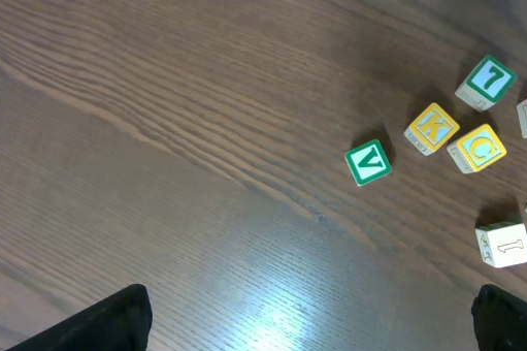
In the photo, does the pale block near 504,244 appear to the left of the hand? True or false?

false

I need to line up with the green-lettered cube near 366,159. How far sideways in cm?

right by 4.9

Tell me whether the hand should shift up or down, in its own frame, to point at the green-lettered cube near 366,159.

down

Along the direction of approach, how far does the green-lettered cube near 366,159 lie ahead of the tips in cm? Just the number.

19.1

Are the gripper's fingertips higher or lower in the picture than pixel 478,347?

higher

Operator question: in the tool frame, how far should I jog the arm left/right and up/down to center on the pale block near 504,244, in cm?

right by 15.6; down by 8.5

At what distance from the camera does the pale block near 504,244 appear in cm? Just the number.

26.4

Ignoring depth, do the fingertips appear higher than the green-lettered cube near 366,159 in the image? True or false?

false

